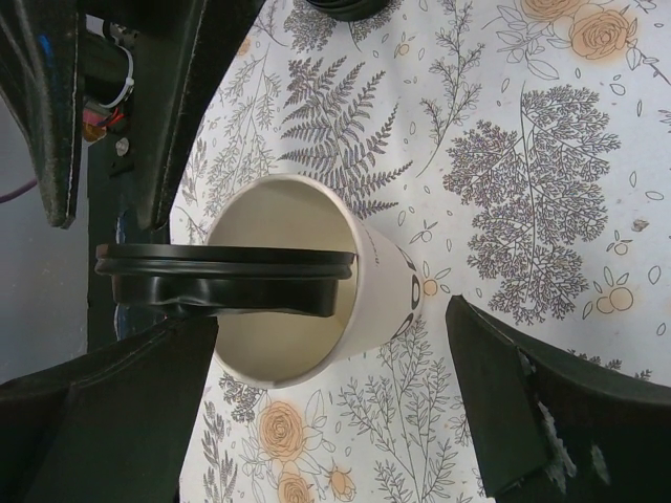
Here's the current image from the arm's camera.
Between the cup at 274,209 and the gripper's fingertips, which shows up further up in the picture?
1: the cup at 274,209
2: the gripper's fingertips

1

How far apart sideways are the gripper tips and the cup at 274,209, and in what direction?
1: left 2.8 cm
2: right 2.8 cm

1

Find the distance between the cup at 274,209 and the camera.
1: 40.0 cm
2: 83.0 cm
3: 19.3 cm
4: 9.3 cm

3

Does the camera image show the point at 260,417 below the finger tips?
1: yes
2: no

1

